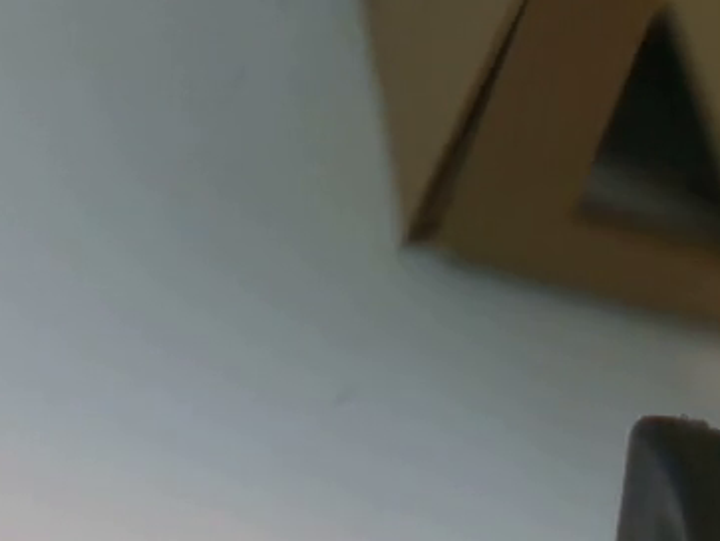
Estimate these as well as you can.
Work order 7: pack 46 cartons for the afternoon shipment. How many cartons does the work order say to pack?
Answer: 46 cartons
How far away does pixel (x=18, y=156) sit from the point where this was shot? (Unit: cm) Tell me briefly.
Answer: About 43.2 centimetres.
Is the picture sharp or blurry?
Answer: The picture is rather blurry and a bit dim.
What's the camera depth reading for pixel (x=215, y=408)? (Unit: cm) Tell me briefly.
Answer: Estimated at 35.9 centimetres.
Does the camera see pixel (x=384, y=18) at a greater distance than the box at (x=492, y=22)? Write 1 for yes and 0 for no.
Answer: 1
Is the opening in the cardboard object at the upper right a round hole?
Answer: No, it has straight, angled edges.
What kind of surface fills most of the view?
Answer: A plain, pale grey-white surface.
